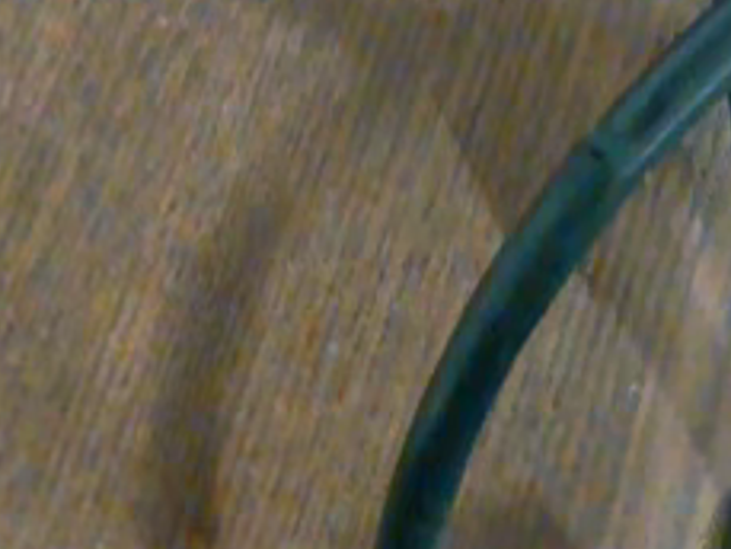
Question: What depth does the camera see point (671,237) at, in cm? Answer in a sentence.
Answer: Point (671,237) has a depth from the camera of 11.7 centimetres.

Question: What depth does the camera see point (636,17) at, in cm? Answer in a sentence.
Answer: Point (636,17) has a depth from the camera of 11.7 centimetres.

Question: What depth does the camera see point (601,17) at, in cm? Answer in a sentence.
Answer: Point (601,17) has a depth from the camera of 11.7 centimetres.

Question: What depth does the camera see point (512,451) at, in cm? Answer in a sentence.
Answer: Point (512,451) has a depth from the camera of 11.8 centimetres.

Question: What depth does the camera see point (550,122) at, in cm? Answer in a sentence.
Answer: Point (550,122) has a depth from the camera of 11.7 centimetres.

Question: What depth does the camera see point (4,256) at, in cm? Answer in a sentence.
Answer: Point (4,256) has a depth from the camera of 11.8 centimetres.

